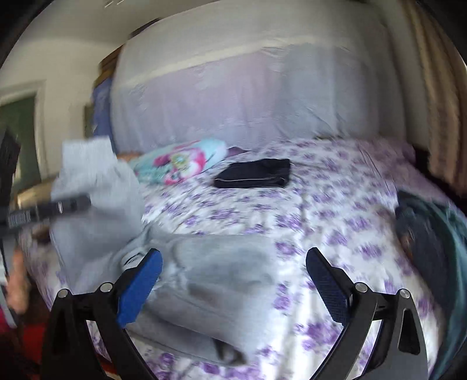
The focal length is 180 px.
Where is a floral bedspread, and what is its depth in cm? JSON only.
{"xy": [338, 202], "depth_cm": 42.8}
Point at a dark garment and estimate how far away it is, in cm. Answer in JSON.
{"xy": [268, 172], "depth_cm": 62.6}
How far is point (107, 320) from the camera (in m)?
0.042
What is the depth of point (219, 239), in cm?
23.0
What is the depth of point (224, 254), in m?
0.210
